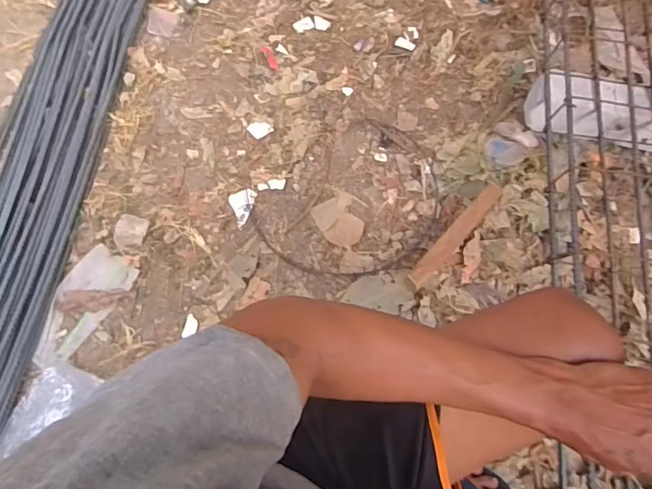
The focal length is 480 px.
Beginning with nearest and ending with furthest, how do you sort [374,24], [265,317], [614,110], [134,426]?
1. [134,426]
2. [265,317]
3. [614,110]
4. [374,24]

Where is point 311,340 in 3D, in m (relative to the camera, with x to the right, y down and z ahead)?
(-0.011, 0.074, 0.368)

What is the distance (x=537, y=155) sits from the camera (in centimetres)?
100.6

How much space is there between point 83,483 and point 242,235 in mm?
799

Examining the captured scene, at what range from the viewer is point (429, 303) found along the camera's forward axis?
0.924m

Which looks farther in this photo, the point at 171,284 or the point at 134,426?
the point at 171,284

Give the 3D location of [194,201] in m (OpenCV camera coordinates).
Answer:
(-0.276, -0.090, 0.997)

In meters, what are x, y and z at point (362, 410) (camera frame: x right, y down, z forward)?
(0.039, 0.176, 0.506)

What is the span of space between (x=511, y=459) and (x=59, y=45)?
4.178ft

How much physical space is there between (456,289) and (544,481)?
0.354 m

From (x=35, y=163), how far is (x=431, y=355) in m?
0.944

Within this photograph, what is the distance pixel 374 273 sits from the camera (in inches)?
37.43

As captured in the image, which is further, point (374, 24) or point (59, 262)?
point (374, 24)

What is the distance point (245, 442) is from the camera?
26.8 cm

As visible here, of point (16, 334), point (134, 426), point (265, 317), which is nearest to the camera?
point (134, 426)

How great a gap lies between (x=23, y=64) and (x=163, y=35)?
0.320 meters

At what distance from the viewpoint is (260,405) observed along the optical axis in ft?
0.945

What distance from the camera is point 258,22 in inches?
46.19

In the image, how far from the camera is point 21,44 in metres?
1.104

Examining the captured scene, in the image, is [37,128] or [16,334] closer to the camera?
[16,334]

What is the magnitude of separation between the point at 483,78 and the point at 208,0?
70.1 centimetres

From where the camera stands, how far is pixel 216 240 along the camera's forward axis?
0.958 m

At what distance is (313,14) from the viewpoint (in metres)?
1.176
